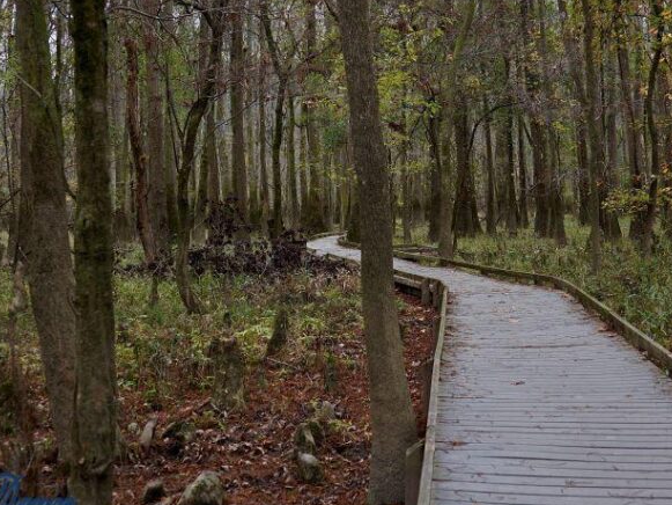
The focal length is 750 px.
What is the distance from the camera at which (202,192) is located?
58.5ft

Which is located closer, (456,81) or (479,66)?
(456,81)

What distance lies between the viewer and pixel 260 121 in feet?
119

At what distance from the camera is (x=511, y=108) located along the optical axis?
1032 inches

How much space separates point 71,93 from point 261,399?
1928 cm

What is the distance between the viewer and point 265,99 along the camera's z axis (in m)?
19.6

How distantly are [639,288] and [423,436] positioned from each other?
7169 mm

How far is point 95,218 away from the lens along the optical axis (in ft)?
13.6

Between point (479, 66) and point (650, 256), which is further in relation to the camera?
point (479, 66)

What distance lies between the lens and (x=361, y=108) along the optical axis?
5715 mm

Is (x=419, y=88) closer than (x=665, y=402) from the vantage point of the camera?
No

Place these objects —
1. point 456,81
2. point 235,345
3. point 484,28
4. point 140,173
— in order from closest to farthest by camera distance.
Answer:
point 235,345, point 140,173, point 456,81, point 484,28

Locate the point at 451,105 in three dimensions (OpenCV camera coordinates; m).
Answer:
(2.92, -3.72, 19.02)

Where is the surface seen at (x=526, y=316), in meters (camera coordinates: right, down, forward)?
(2.94, 0.98, 11.78)

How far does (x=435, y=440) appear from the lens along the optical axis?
6.20 m

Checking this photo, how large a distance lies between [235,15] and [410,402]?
34.3 ft

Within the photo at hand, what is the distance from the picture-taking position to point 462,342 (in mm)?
10070

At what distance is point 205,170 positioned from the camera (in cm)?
1840

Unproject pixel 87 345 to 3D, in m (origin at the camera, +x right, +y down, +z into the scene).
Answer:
(-1.40, 0.52, 4.18)

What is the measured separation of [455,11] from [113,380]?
67.0 ft

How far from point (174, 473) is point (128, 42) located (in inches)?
278

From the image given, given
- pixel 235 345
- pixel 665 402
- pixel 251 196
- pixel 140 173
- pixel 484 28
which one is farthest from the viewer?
pixel 251 196

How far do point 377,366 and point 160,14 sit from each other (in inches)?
225
